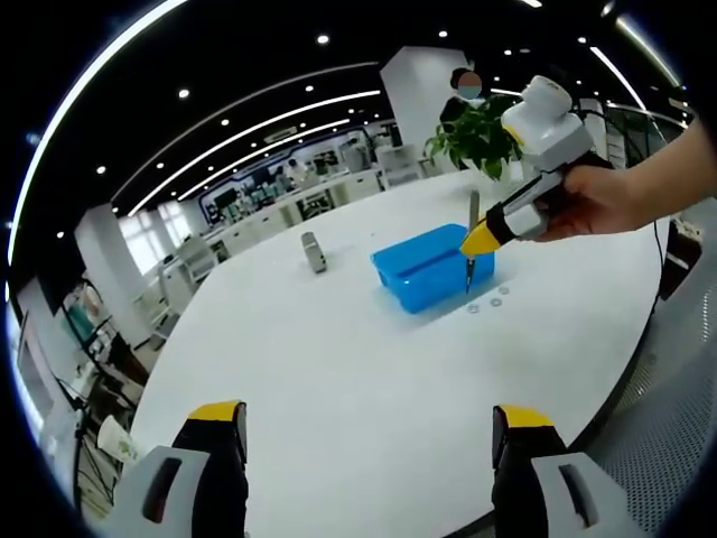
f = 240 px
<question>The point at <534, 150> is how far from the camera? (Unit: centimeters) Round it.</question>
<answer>13 centimeters</answer>
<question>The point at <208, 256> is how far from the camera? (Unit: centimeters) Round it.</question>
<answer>236 centimeters</answer>
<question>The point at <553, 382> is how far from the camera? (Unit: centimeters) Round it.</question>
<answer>16 centimeters</answer>
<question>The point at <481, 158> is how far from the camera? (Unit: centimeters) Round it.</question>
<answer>58 centimeters</answer>
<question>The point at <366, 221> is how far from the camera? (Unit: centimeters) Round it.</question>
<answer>73 centimeters</answer>
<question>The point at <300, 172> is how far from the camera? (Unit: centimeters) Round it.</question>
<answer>466 centimeters</answer>
